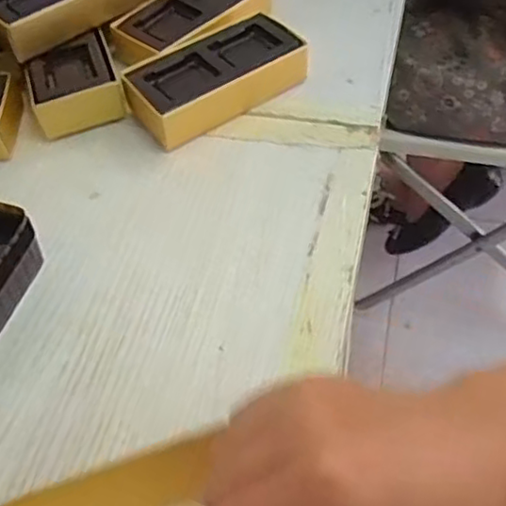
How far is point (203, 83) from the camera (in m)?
0.437
